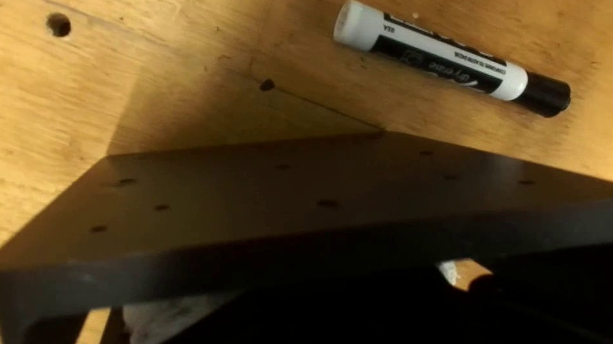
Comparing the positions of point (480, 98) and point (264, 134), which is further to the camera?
point (480, 98)

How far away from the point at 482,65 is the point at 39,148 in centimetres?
19.8

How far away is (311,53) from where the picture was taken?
8.60 inches

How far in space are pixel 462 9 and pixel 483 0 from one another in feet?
0.04

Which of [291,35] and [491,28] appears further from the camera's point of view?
[491,28]

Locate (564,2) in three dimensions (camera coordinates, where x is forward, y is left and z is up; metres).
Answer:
(0.244, -0.125, 0.082)

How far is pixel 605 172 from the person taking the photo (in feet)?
0.88

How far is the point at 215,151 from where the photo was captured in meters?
0.21

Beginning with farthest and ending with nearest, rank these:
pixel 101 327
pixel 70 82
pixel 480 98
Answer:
pixel 480 98
pixel 101 327
pixel 70 82

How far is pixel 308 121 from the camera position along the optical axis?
8.81 inches

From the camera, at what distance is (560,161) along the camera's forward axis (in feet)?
0.86

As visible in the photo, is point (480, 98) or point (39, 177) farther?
point (480, 98)

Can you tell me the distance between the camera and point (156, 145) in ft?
0.69

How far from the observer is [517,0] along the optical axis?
0.779 ft

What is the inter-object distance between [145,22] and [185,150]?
0.186 ft

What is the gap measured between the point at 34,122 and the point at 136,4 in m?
0.07

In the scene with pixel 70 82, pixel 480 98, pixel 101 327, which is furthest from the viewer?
pixel 480 98

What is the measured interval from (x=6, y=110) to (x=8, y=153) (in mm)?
18

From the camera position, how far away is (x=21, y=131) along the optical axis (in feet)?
0.64

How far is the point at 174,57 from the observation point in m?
0.20

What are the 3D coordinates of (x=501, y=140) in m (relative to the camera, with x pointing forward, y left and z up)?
(0.250, -0.099, 0.016)

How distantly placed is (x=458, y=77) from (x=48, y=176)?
18.8 centimetres

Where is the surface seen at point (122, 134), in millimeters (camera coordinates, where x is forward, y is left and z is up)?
(205, 81, 17)
